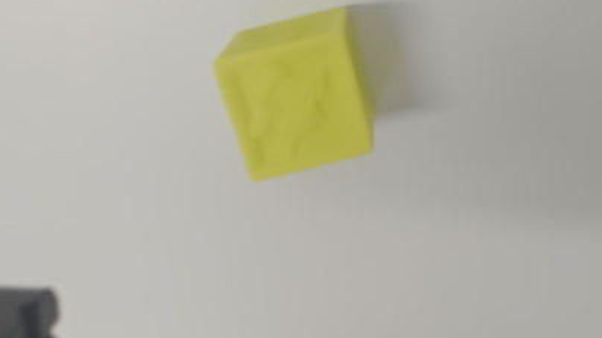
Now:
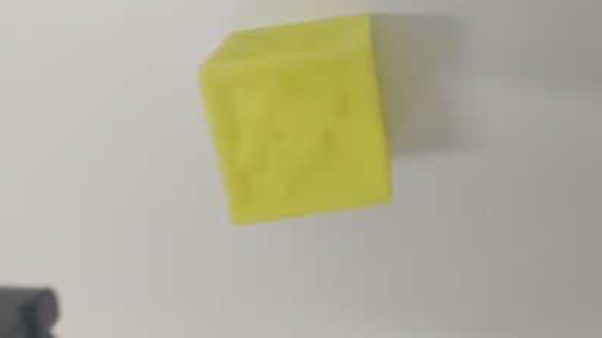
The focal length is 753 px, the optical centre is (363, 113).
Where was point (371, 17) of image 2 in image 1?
[347, 8]
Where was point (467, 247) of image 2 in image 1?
[446, 188]
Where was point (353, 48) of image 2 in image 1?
[331, 35]
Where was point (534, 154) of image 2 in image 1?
[492, 106]
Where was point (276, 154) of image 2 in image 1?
[280, 123]
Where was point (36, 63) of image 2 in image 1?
[84, 70]
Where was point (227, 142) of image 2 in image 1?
[241, 117]
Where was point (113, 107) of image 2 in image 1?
[149, 101]
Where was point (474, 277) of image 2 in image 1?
[455, 212]
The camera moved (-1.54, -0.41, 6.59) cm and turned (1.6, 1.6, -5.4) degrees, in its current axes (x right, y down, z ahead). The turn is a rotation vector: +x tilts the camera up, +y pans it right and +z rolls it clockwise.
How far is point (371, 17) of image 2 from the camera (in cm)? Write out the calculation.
Match in image 1: (347, 8)
Lens distortion: small
Corrected for the turn = (347, 8) rotated by (-1.6, -1.6, 5.4) degrees = (335, 27)
Parallax in x = 335 - 371 = -36 px
Pixels from centre = 335 - 363 = -28 px
Depth = (focal length * move right - pixels from centre * move ahead) / parallax = (753 * (-1.54) - (-28) * 6.59) / (-36) = (-1159.62 - (-184.52)) / (-36) = -975.1 / (-36) = 27.1 cm
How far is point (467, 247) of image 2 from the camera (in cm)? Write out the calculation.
Match in image 1: (446, 188)
Lens distortion: small
Corrected for the turn = (446, 188) rotated by (-1.6, -1.6, 5.4) degrees = (417, 216)
Parallax in x = 417 - 467 = -50 px
Pixels from centre = 417 - 363 = 54 px
Depth = (focal length * move right - pixels from centre * move ahead) / parallax = (753 * (-1.54) - 54 * 6.59) / (-50) = (-1159.62 - 355.86) / (-50) = -1515.48 / (-50) = 30.3 cm
